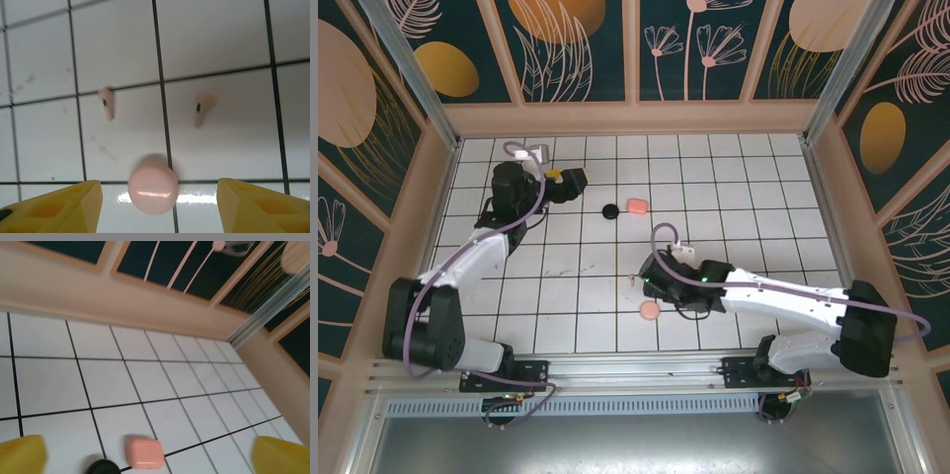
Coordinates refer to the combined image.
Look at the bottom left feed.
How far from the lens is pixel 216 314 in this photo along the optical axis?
2.335 ft

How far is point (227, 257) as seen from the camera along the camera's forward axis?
539 millimetres

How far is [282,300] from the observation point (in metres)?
0.757

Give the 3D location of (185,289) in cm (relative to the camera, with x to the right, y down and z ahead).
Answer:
(7.6, -16.9, 56.6)

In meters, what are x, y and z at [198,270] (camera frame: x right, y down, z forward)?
(0.103, -0.204, 0.533)

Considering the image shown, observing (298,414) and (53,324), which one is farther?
(298,414)

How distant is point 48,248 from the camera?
35.8cm

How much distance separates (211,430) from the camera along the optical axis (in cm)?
46.7

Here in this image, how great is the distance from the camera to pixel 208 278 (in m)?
0.570

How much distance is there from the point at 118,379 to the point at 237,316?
0.534 meters

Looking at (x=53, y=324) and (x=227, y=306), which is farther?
(x=227, y=306)

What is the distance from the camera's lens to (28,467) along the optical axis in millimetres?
77

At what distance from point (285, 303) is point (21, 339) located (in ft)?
2.548

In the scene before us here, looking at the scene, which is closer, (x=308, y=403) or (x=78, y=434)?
(x=78, y=434)

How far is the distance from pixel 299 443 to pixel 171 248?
62.2 cm

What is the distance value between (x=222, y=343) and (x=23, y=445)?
77.3 centimetres

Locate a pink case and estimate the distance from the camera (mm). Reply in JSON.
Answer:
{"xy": [145, 452], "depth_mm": 322}

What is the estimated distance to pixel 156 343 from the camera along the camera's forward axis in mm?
567
